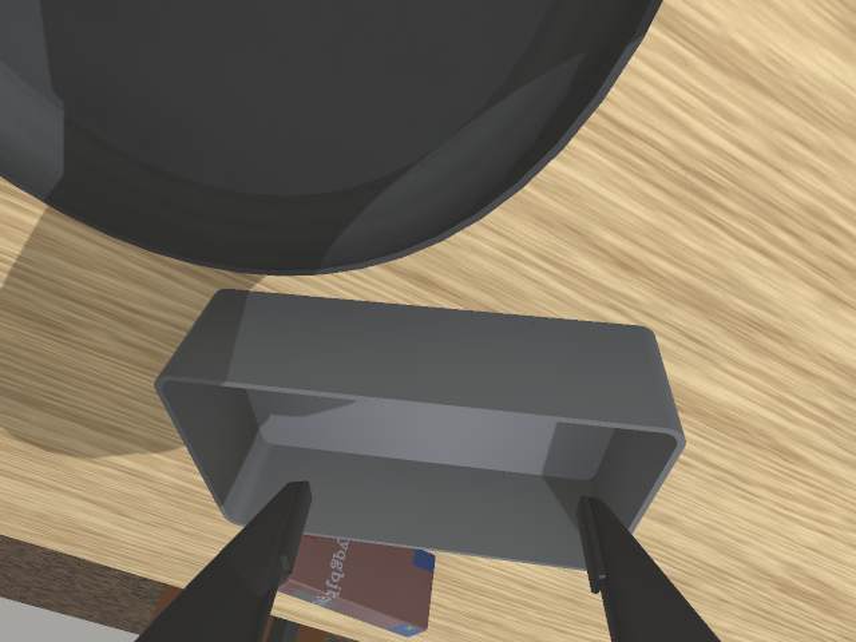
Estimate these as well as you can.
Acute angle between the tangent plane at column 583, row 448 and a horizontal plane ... 0 deg
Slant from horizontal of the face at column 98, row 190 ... 49 deg
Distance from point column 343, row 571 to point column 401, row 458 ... 83 millimetres
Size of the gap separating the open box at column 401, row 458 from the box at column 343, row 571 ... 54 millimetres
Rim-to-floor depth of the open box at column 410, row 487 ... 40 millimetres
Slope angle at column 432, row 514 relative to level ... 90 deg
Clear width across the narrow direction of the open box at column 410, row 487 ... 91 millimetres
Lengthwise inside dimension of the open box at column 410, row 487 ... 153 millimetres
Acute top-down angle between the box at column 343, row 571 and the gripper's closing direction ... 34 deg
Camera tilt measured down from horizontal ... 47 deg
